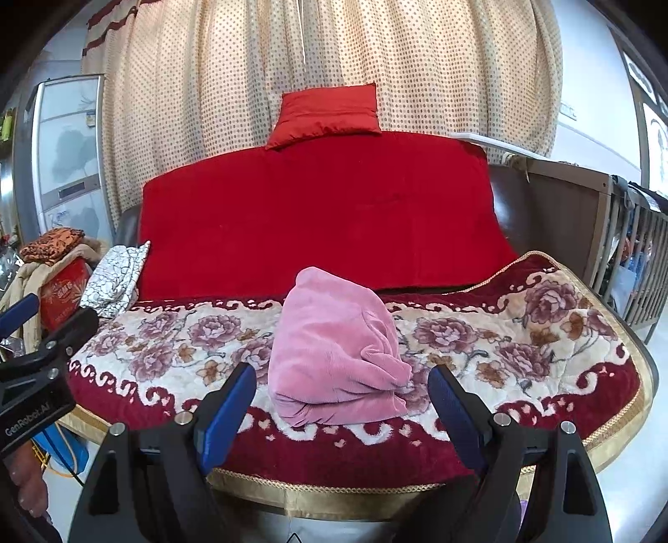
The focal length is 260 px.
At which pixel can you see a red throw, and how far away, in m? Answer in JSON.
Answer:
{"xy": [317, 222], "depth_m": 0.729}

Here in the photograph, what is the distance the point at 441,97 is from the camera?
0.761 metres

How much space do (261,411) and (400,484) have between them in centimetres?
22.8

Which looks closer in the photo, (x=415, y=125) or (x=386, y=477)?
(x=386, y=477)

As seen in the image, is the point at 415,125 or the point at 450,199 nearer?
the point at 450,199

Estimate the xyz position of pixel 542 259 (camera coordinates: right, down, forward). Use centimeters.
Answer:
(53.4, -9.0, 51.1)

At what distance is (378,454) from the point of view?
0.290 metres

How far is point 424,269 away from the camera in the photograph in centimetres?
66.4

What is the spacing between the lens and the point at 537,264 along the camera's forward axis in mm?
516

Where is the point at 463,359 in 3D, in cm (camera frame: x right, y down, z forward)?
(22.4, 11.7, 41.0)

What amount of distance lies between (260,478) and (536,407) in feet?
1.440

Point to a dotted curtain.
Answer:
[418,63]

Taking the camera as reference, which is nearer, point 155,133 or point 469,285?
point 469,285

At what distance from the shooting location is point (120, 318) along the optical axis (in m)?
0.626

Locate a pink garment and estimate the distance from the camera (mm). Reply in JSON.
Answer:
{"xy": [336, 351], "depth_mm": 309}

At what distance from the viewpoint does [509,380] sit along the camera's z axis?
0.351 meters

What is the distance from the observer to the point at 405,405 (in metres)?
0.329

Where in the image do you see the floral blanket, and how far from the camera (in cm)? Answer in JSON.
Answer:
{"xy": [522, 334], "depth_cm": 45.8}

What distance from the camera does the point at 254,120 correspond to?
86.9cm

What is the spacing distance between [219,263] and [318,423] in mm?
609

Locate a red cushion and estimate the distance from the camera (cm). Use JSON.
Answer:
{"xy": [328, 113], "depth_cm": 75.0}

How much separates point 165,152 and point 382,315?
4.132 feet
